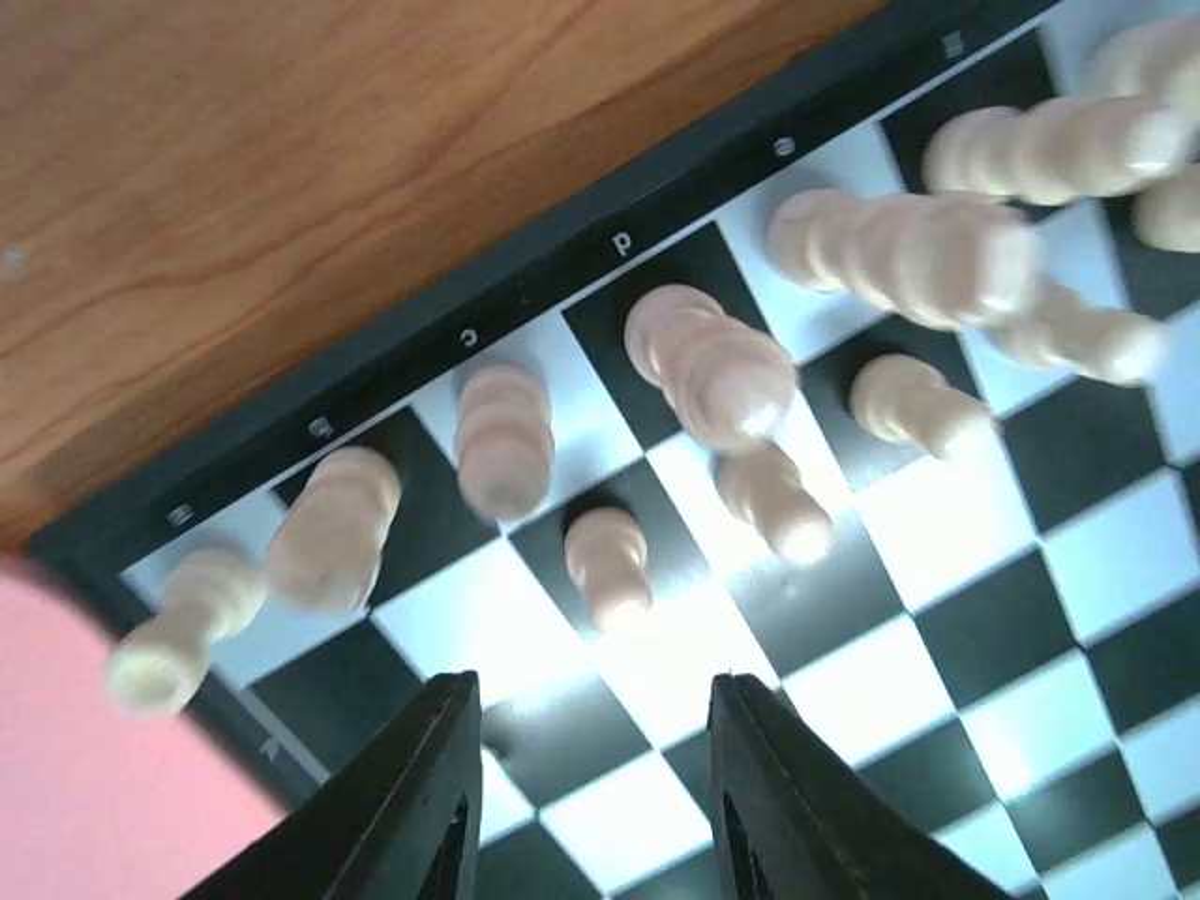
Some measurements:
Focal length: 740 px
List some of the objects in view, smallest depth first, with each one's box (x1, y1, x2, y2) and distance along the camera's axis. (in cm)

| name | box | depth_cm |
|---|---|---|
| white chess piece | [769, 189, 1041, 330] | 8.5 |
| white chess piece | [624, 285, 799, 452] | 8.8 |
| white chess piece | [922, 96, 1196, 206] | 9.9 |
| white chess piece | [456, 364, 555, 521] | 10.0 |
| white chess piece | [266, 446, 401, 613] | 10.4 |
| white chess piece | [1091, 15, 1200, 122] | 11.4 |
| white chess piece | [992, 281, 1166, 386] | 11.5 |
| white chess piece | [103, 546, 266, 716] | 12.8 |
| white chess piece | [849, 354, 998, 461] | 13.0 |
| white chess piece | [716, 444, 834, 566] | 13.0 |
| white chess piece | [564, 508, 652, 632] | 13.4 |
| black and white chessboard | [36, 0, 1200, 900] | 16.5 |

